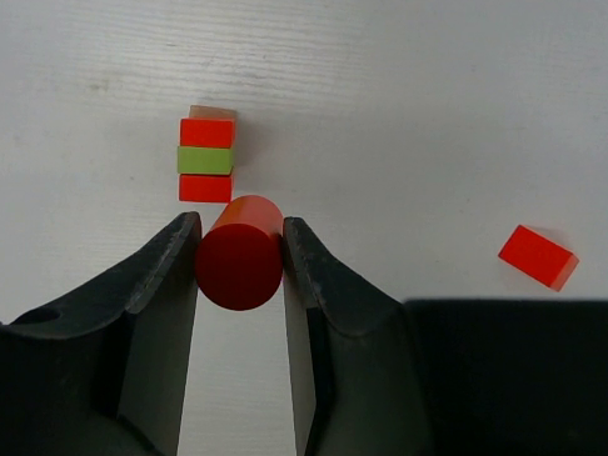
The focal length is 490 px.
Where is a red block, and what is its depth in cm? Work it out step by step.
Position in the image: (528, 250)
Edge pixels: (529, 274), (548, 240)
Size in the image = sqrt((548 - 529)^2 + (274 - 240)^2) = 39 px
Physical size ≈ 2.4 cm
Depth = focal length * physical size / size in the image = 490 * 2.4 / 39 = 30.2 cm
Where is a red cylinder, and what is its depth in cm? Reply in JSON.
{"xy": [238, 256], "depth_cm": 13.2}
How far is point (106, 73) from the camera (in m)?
0.30
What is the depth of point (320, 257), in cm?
10.6
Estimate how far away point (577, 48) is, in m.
0.29
